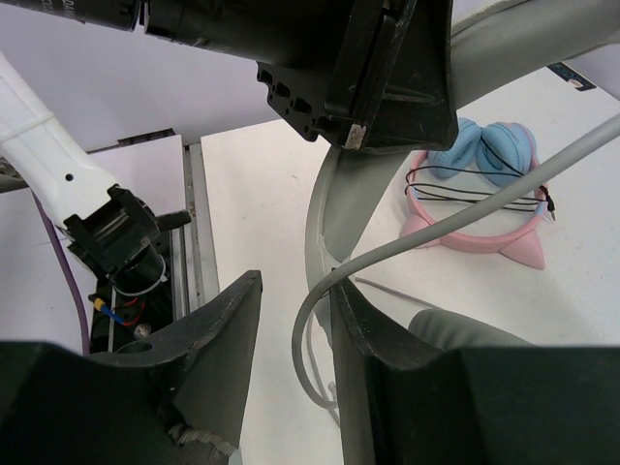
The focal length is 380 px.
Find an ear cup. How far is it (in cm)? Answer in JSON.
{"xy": [461, 154], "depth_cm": 51.8}
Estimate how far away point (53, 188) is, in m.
0.33
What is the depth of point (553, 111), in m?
0.63
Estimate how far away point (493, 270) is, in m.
0.45
